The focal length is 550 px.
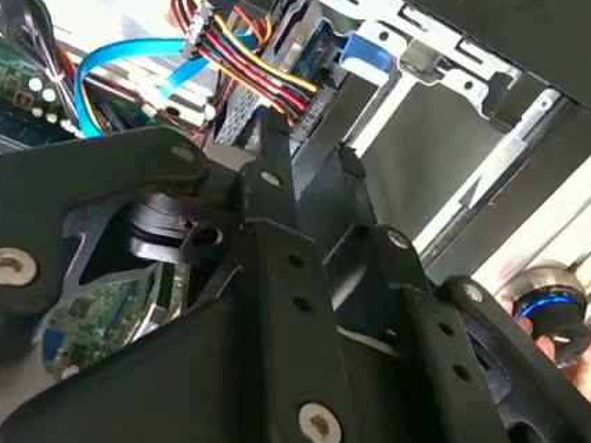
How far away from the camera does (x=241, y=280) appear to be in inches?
3.55

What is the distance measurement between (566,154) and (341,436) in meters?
0.160

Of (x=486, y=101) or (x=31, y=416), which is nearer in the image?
(x=31, y=416)

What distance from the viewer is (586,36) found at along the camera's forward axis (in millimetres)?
165

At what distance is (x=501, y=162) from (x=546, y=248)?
0.953ft

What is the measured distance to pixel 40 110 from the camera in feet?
1.057

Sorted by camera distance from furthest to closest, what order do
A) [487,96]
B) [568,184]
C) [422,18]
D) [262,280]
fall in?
[568,184]
[487,96]
[422,18]
[262,280]

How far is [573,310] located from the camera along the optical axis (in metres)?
0.445

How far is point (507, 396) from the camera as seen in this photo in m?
0.106

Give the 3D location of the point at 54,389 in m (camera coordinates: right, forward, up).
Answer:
(-0.027, 0.062, -0.019)

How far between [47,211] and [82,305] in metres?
0.386

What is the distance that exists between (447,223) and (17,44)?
20.8cm

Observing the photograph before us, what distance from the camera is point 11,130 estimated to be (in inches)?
12.37

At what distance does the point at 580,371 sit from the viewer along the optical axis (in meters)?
0.474

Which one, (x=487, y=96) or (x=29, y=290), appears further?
(x=487, y=96)

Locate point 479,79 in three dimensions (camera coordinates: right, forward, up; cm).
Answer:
(6.2, 18.7, 4.8)

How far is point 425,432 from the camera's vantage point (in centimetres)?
7.9

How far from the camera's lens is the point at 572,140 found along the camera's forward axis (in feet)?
0.614

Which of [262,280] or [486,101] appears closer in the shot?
[262,280]

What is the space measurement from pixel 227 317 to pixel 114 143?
0.041 metres

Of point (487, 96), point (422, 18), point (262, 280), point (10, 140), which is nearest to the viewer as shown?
point (262, 280)

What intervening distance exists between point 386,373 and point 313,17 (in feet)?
0.463

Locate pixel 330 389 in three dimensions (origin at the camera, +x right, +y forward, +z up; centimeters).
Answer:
(0.4, 7.1, -2.1)
